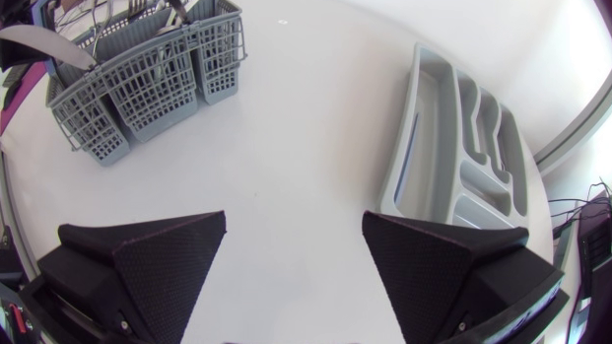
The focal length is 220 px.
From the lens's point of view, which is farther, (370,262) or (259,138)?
(259,138)

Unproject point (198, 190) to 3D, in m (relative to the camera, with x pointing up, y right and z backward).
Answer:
(-0.020, -0.109, -0.210)

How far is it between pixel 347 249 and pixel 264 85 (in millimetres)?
234

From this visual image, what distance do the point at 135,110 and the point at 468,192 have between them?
39.0 cm

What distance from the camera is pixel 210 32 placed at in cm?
18.1

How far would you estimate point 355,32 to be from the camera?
41.7cm

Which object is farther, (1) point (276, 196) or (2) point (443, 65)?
(2) point (443, 65)

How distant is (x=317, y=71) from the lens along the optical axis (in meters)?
0.323

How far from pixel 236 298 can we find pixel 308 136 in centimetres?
19.2

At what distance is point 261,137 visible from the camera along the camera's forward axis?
250mm

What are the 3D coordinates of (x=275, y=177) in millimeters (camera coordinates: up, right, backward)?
(-6, -32, -231)

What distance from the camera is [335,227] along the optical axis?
8.60 inches

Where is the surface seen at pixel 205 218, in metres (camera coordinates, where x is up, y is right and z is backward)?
(-0.019, -0.039, -0.081)

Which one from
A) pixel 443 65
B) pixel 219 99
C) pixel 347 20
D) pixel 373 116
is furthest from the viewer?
pixel 347 20

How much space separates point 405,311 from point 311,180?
0.596ft

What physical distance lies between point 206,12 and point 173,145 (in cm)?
17.2

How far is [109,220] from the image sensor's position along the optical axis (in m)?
0.171

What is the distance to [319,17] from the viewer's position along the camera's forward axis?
1.399ft

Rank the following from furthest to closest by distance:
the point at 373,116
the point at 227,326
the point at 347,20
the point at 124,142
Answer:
1. the point at 347,20
2. the point at 373,116
3. the point at 124,142
4. the point at 227,326

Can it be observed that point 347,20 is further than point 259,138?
Yes

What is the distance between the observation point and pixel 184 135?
234mm

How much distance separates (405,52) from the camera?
41.8 centimetres

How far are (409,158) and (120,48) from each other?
41.7 cm
